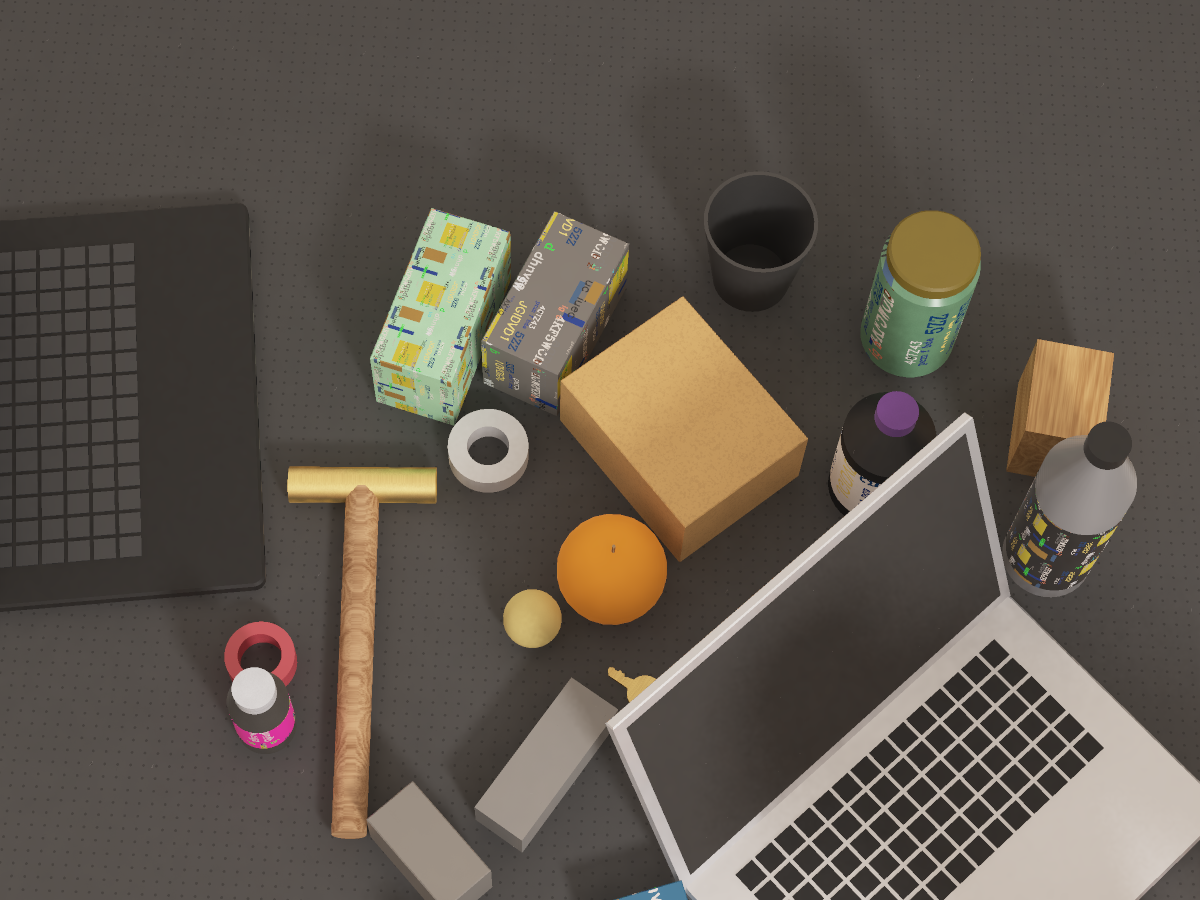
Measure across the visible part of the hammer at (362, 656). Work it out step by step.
Physical span ~ 27.9 cm
Edge pixels: (362, 467), (362, 837)
Span in pixels = 837 - 467 = 370 px
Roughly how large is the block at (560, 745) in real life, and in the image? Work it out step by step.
Physical span ~ 12.2 cm
Edge pixels: (495, 833), (597, 695)
Span in pixels = sqrt((597 - 495)**2 + (833 - 695)**2) = 172 px
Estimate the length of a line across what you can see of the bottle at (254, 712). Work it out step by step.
Physical span ~ 4.2 cm
Edge pixels: (232, 721), (289, 699)
Span in pixels = sqrt((289 - 232)**2 + (721 - 699)**2) = 61 px
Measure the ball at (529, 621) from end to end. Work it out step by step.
Physical span ~ 4.1 cm
Edge pixels: (512, 639), (552, 598)
Span in pixels = sqrt((552 - 512)**2 + (639 - 598)**2) = 57 px
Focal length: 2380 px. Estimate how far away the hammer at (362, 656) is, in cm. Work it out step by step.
Distance from the camera = focal length * physical span / span in pixels = 2380 * 27.9 / 370 = 179.5 cm
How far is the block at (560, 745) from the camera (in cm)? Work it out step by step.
Distance from the camera = focal length * physical span / span in pixels = 2380 * 12.2 / 172 = 168.8 cm
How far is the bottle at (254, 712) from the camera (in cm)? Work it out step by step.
Distance from the camera = focal length * physical span / span in pixels = 2380 * 4.2 / 61 = 163.9 cm
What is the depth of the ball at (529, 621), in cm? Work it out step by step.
Distance from the camera = focal length * physical span / span in pixels = 2380 * 4.1 / 57 = 171.2 cm
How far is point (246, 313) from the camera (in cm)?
184.2
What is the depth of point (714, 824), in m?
1.656
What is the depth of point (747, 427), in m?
1.748
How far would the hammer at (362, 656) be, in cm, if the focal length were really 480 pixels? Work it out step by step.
Distance from the camera = focal length * physical span / span in pixels = 480 * 27.9 / 370 = 36.2 cm
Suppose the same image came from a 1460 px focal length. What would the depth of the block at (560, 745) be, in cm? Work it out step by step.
Distance from the camera = focal length * physical span / span in pixels = 1460 * 12.2 / 172 = 103.6 cm
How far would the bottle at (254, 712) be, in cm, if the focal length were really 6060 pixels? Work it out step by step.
Distance from the camera = focal length * physical span / span in pixels = 6060 * 4.2 / 61 = 417.2 cm
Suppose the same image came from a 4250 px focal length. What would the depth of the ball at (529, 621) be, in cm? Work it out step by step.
Distance from the camera = focal length * physical span / span in pixels = 4250 * 4.1 / 57 = 305.7 cm
